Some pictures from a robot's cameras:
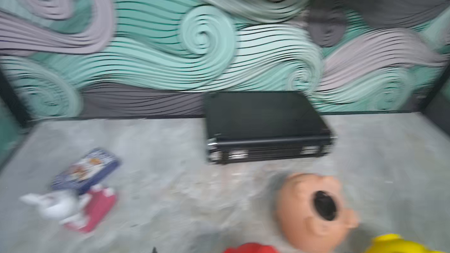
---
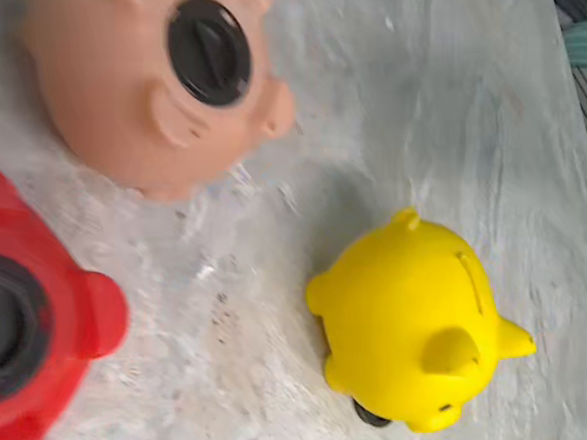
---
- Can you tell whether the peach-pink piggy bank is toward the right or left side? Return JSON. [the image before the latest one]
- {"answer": "right"}
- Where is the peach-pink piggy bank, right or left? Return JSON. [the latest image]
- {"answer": "left"}
